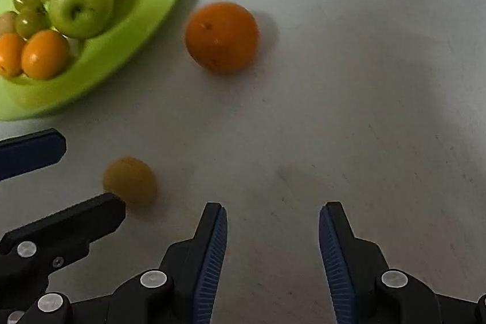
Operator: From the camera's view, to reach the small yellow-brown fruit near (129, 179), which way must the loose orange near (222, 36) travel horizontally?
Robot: left
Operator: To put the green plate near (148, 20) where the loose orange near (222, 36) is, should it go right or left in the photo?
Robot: right
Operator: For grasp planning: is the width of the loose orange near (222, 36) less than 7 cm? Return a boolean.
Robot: True
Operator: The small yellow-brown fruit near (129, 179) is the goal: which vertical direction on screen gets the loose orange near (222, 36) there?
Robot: down
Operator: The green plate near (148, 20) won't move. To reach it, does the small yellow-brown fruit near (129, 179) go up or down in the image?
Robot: up
